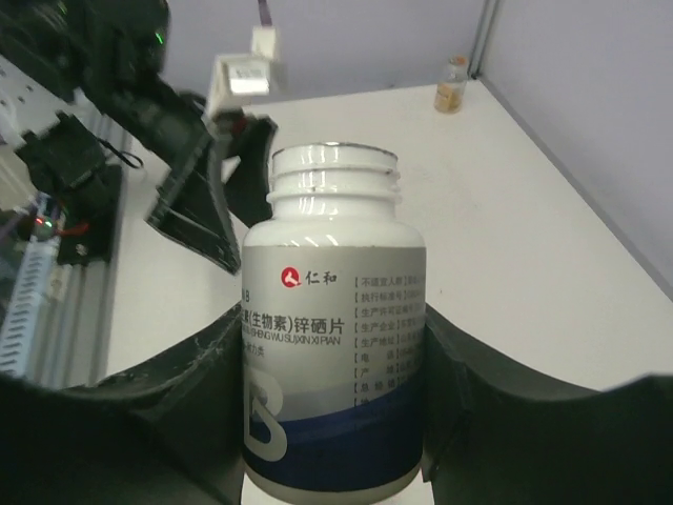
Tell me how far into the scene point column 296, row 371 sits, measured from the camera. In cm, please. About 9.2 centimeters
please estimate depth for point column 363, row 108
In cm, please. About 79.1 centimeters
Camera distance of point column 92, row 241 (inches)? About 22.2 inches
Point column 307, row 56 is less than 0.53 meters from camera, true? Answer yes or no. No
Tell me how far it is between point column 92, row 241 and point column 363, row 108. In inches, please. About 20.6 inches
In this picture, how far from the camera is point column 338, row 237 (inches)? About 3.6 inches
